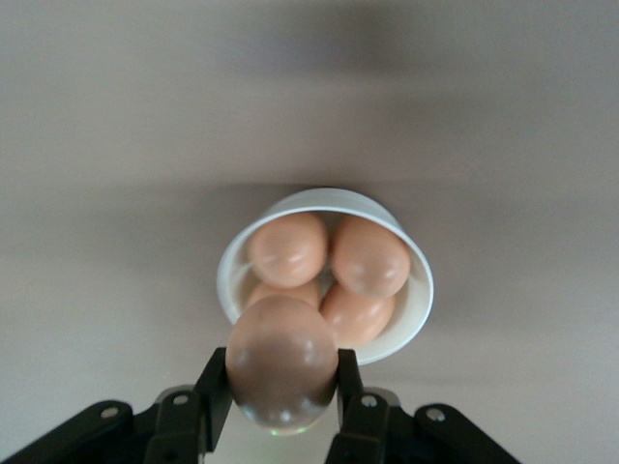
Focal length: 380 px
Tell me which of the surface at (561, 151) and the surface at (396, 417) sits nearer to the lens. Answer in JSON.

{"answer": "surface at (396, 417)"}

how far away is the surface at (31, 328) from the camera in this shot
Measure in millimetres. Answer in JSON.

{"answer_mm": 326}

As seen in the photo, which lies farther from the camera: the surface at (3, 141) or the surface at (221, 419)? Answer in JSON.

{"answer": "surface at (3, 141)"}

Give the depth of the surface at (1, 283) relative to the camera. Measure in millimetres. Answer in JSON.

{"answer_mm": 299}

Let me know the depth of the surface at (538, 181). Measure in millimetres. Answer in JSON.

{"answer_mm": 215}

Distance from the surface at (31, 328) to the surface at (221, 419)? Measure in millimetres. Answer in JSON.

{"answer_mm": 284}

